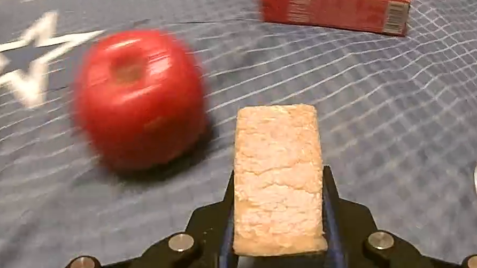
<question>If you kept only the pixel columns with index above width / 2, would the red apple still be visible?
Options: no | yes</question>
<answer>no</answer>
<question>Suppose the red apple was accidentally set down in the tan sponge block at column 278, row 176's spot. To return it, should it go left or right in this view?
Options: right | left</question>
<answer>left</answer>
<question>If claim one is that the tan sponge block at column 278, row 176 is narrower than the red carton at column 333, row 5 and claim two is that the tan sponge block at column 278, row 176 is wider than the red carton at column 333, row 5, which is accurate, claim one or claim two?
Options: claim two | claim one</question>
<answer>claim one</answer>
<question>Would a line sliding down from the top of the photo reach the tan sponge block at column 278, row 176 before the red apple?
Options: no | yes</question>
<answer>no</answer>
